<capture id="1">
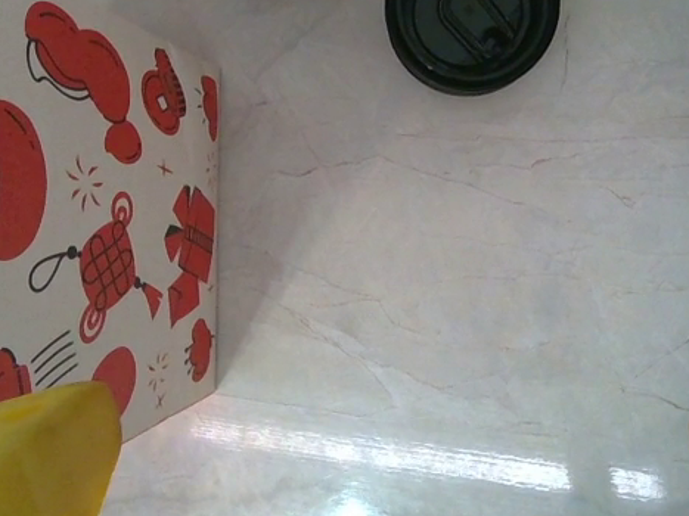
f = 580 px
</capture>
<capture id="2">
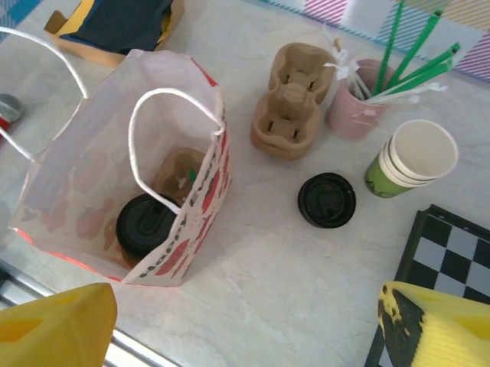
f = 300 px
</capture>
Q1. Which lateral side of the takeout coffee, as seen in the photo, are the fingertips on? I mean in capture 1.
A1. left

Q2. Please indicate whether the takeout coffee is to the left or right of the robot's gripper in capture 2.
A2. left

